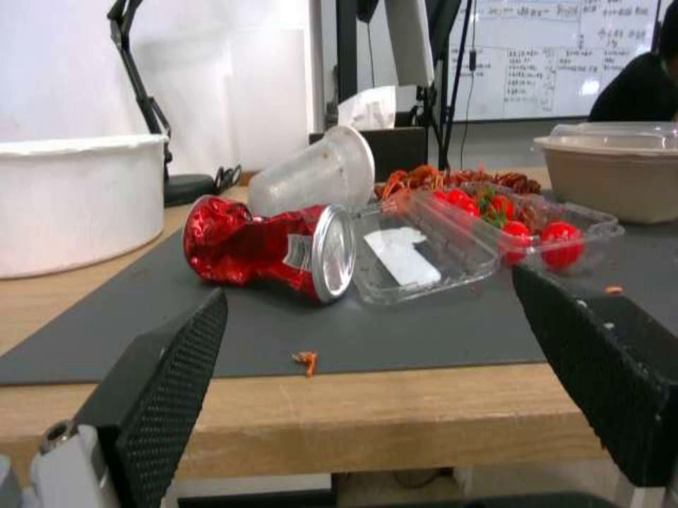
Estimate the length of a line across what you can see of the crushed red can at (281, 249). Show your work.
Real span ≈ 14.1 cm
Opposite edges: (183, 243), (355, 255)
Span in the image = √((355 − 183)² + (255 − 243)²) = 172 px
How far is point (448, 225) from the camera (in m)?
0.322
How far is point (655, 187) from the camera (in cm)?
34.3
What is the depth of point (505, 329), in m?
0.207
